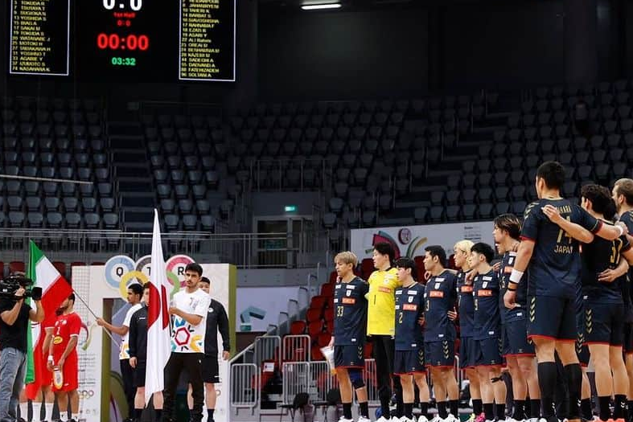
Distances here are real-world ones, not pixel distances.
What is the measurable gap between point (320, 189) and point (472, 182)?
3.71m

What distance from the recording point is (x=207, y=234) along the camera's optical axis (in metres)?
26.1

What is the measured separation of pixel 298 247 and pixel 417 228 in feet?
8.57

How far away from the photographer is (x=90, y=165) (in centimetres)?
2887

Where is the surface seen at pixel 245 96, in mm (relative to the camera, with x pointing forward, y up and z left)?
(32093, 2882, 1774)

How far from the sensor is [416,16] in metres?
34.5

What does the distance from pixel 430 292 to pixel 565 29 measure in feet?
60.1

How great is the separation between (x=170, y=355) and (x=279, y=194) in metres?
15.5

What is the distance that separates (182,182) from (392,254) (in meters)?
16.0

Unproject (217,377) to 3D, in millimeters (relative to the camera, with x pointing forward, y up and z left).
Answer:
(13837, -1793, 1065)

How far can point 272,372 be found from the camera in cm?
2169

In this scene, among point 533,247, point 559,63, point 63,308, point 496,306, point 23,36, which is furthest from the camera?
point 559,63

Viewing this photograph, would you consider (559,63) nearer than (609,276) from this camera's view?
No

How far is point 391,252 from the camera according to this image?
13.7m

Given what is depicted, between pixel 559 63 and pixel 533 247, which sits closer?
pixel 533 247

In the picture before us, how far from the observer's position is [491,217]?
25.7m

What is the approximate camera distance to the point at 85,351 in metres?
17.7

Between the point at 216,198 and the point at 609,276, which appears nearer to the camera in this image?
the point at 609,276

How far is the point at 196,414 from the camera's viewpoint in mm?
13264

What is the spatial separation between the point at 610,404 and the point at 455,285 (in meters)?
3.74

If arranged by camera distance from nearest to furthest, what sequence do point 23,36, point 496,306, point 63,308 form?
1. point 496,306
2. point 63,308
3. point 23,36

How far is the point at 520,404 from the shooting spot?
459 inches

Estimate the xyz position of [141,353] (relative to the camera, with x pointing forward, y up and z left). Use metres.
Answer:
(15.68, -1.74, 2.14)
